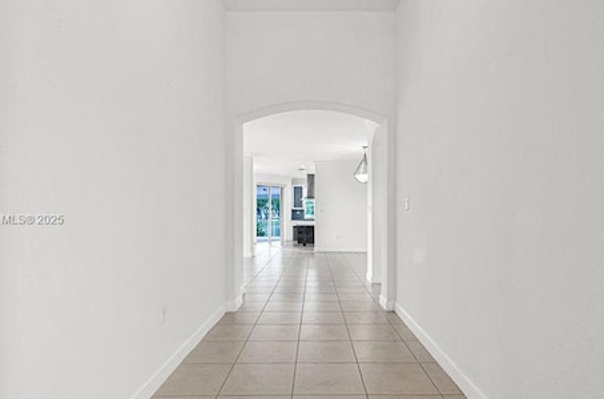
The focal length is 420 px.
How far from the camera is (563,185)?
1448mm

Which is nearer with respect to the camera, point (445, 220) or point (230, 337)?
point (445, 220)

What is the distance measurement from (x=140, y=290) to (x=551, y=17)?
2302 millimetres

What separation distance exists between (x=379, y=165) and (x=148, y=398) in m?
4.17

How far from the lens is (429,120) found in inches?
125

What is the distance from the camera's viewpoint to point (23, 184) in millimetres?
1399

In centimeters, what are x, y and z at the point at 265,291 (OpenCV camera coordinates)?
(-49, 127, 565)

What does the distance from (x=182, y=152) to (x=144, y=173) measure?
0.72 m

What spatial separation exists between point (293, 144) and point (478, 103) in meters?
7.42

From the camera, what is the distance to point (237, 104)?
4.49 metres

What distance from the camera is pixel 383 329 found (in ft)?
12.3

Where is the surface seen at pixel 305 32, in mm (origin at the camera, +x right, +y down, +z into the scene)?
(43, -1768, 4515)

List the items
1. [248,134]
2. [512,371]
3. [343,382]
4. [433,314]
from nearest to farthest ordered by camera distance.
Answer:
[512,371] < [343,382] < [433,314] < [248,134]

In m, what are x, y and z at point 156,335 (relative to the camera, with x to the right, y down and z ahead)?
(-0.88, 0.83, 2.51)

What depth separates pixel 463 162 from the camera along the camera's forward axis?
244cm

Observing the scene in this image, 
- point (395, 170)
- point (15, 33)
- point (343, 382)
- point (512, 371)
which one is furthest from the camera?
point (395, 170)

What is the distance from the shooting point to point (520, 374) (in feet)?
5.60

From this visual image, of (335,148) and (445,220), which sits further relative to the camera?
(335,148)

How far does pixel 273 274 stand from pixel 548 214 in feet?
20.0

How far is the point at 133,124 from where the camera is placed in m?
2.28

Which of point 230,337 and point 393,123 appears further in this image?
point 393,123

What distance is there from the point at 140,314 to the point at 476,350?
1.85m

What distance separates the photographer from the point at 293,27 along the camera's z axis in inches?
178
